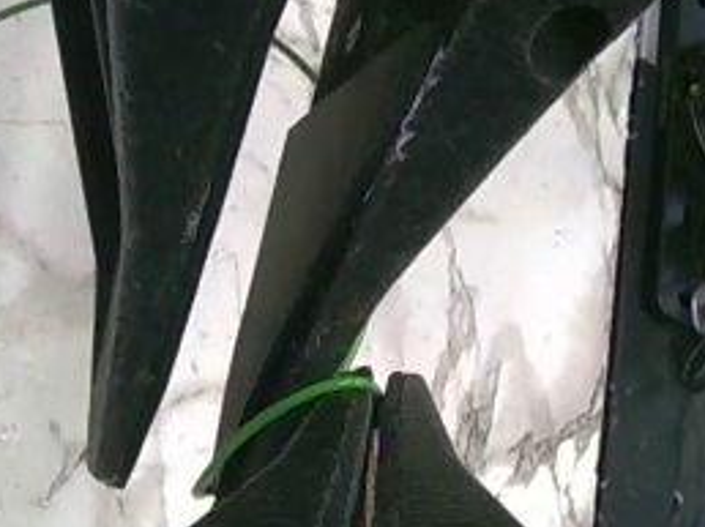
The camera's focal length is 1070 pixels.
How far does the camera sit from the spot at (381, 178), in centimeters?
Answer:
It's roughly 11.2 centimeters from the lens.
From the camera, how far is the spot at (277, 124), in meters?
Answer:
Estimated at 0.327 meters.
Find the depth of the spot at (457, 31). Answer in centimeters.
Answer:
Its depth is about 9.5 centimeters.
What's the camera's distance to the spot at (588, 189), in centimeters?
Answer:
It's 41.0 centimeters away.
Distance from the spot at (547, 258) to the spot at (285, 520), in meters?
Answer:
Looks like 0.308 meters.
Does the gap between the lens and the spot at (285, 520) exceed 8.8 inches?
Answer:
no
